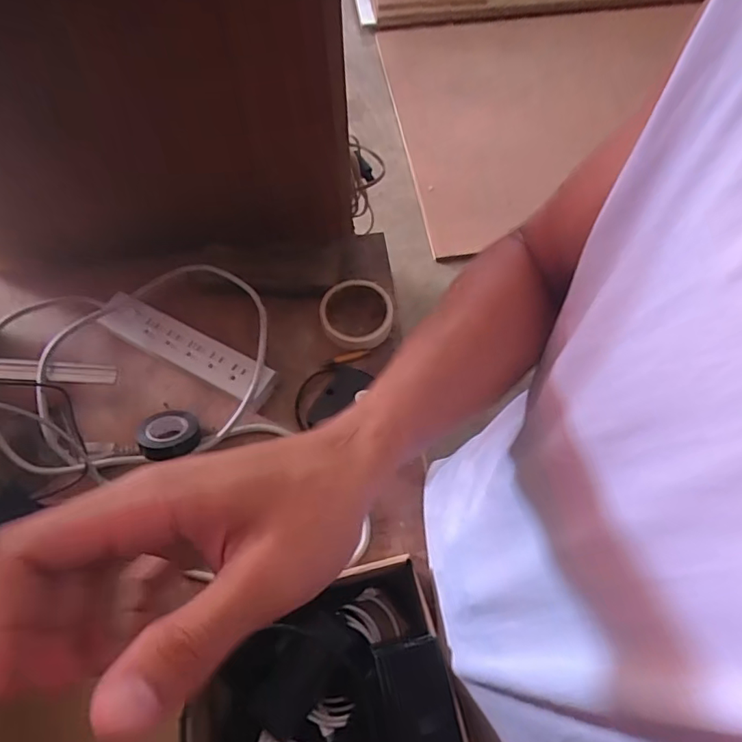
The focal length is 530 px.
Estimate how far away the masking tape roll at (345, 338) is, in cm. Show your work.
Opposite edges: (319, 314), (394, 314)
Physical size ≈ 9.2 cm
Apparent size = 394 - 319 = 75 px
Distance = focal length × physical size / apparent size = 530 × 9.2 / 75 = 65.0 cm
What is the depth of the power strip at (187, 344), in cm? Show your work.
Opposite edges: (109, 303), (271, 389)
Physical size ≈ 22.0 cm
Apparent size = √((271 - 109)² + (389 - 303)²) = 183 px
Distance = focal length × physical size / apparent size = 530 × 22.0 / 183 = 63.7 cm
